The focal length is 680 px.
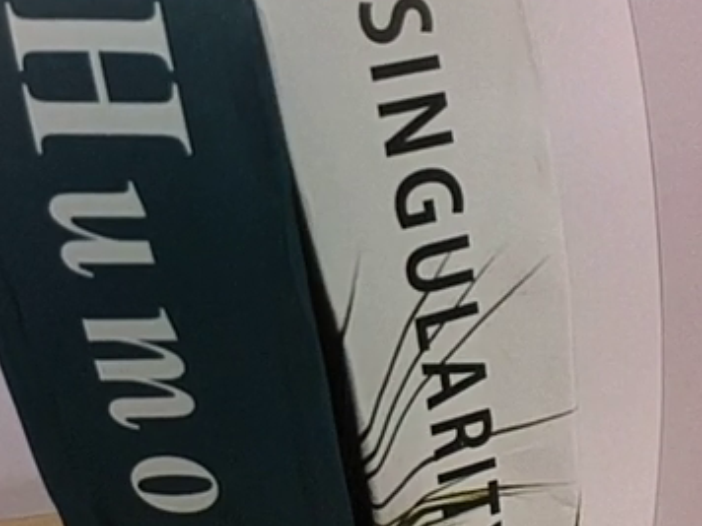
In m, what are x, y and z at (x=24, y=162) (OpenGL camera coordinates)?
(-0.036, 0.011, -0.069)

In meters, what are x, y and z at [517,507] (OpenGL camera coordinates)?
(0.029, -0.042, -0.110)

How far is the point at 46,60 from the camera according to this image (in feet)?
0.222

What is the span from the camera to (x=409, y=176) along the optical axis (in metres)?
0.093

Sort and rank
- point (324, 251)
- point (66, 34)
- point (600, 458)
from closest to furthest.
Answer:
point (66, 34)
point (324, 251)
point (600, 458)

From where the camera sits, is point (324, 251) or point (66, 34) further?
point (324, 251)

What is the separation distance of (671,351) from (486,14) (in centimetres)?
51.4

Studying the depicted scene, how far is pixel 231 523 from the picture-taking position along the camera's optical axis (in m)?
0.085

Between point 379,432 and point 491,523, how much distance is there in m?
0.031

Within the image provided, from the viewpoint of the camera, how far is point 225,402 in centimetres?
8.2

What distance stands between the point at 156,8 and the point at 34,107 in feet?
0.059

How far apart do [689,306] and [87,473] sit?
0.517 metres

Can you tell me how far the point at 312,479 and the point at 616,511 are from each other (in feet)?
1.864

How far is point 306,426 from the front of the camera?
0.085m

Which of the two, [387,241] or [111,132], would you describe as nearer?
[111,132]

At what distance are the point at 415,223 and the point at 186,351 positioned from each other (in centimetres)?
3.6

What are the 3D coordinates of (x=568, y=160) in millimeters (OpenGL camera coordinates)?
(164, 74, -486)

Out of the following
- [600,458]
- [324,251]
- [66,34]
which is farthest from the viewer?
[600,458]

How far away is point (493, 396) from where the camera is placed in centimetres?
10.4

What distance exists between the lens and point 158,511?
0.082 metres

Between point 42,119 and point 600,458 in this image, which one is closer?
point 42,119

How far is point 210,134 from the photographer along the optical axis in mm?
75

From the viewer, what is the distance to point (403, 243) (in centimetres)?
9.5
